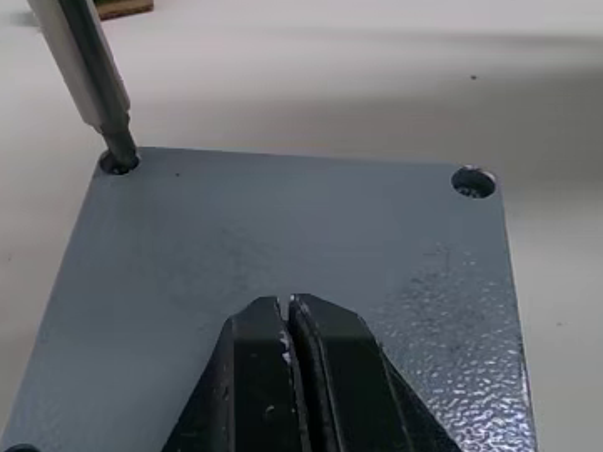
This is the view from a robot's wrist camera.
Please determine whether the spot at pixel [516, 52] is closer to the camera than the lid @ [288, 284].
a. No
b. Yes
a. No
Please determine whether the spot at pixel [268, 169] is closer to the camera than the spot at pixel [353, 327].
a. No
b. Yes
a. No
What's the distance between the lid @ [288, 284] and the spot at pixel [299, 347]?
1.6 centimeters
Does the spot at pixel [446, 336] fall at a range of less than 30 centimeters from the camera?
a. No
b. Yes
b. Yes
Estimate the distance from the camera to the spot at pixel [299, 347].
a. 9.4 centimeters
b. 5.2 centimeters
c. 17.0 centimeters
a. 9.4 centimeters
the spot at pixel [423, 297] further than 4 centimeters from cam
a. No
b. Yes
b. Yes
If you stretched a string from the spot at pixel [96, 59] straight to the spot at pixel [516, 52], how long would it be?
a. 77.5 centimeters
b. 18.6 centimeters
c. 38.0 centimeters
b. 18.6 centimeters
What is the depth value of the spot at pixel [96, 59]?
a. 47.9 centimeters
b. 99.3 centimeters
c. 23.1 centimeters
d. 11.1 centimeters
d. 11.1 centimeters
